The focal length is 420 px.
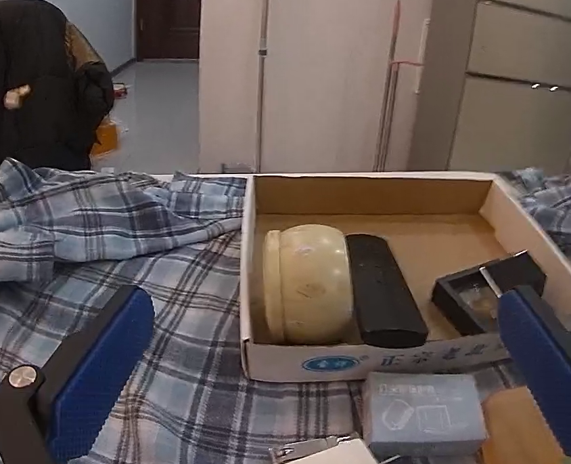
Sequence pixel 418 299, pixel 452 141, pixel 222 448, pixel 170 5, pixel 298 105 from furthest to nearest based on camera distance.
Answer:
pixel 170 5 → pixel 298 105 → pixel 452 141 → pixel 418 299 → pixel 222 448

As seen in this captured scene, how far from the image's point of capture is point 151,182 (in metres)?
0.406

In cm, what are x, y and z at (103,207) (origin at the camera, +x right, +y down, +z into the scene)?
(-16.3, -1.7, 34.6)

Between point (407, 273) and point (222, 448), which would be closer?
point (222, 448)

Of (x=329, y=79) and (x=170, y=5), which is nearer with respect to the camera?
(x=329, y=79)

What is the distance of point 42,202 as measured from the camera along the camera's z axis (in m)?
0.329

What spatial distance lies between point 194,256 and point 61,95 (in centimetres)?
119.1

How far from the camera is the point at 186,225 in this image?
14.26 inches

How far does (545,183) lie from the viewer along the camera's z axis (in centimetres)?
43.4

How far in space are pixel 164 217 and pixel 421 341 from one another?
0.789ft

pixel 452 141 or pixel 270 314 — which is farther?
pixel 452 141

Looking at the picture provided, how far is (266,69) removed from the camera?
1.612m

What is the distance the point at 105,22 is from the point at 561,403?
399.1cm

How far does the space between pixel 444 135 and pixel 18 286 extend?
4.618 ft

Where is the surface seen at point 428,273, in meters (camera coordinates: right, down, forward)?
(0.115, 0.036, 0.323)

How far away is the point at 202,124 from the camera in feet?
5.754

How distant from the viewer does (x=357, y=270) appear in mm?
276

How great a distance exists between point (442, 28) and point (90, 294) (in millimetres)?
1516

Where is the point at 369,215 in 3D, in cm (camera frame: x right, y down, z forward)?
(7.9, -1.5, 38.4)

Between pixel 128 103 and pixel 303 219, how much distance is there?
292.7 cm

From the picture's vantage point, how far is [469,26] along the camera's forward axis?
1.112 meters

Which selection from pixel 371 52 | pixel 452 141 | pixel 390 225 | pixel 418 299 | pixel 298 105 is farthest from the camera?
pixel 298 105

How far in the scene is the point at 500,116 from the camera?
1.238 meters
